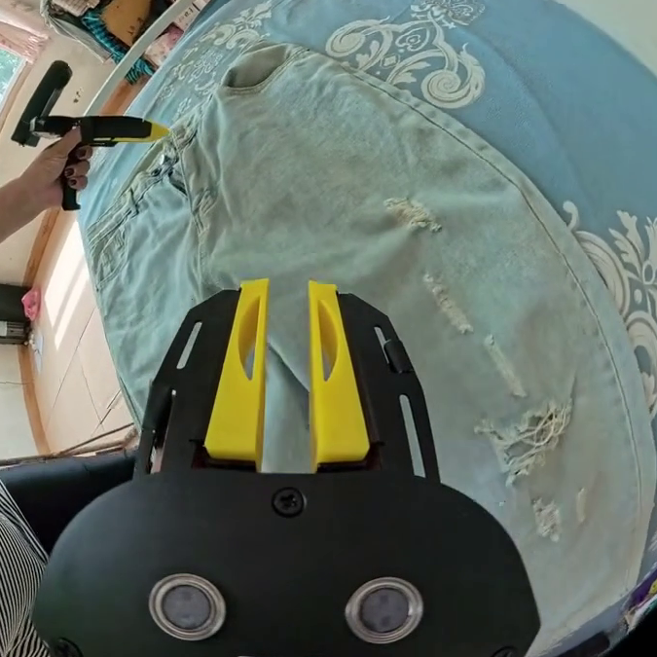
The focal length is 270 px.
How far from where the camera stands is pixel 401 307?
23.6 cm

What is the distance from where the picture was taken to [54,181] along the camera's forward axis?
0.568 feet

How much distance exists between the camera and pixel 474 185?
0.683 feet

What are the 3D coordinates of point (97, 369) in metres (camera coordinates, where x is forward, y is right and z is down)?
(1.266, -1.370, 0.299)

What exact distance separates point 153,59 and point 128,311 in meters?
1.91

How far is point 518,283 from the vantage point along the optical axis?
0.659 ft

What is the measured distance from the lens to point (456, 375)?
0.724 feet

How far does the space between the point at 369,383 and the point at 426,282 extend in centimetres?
17.3

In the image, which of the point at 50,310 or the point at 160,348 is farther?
the point at 50,310

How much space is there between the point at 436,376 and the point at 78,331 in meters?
2.13

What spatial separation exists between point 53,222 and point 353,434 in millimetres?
3547

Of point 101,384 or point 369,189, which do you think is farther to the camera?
point 101,384

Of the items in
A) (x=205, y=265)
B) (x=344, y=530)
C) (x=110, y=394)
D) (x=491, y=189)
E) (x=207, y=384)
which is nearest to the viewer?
(x=344, y=530)

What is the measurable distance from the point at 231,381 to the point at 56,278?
9.275 feet

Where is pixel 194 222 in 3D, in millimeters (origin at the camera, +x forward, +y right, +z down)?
(286, -161, -127)

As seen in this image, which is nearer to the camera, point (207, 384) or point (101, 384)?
point (207, 384)

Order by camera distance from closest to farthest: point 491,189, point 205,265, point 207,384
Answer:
point 207,384 < point 491,189 < point 205,265

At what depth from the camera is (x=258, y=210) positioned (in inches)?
10.68

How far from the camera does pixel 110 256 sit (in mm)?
357

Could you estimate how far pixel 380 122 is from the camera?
232mm

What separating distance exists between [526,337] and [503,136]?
0.602 feet

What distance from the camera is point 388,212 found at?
0.24 m

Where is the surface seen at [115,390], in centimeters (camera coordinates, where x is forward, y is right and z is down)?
(119.2, -114.7, 38.6)
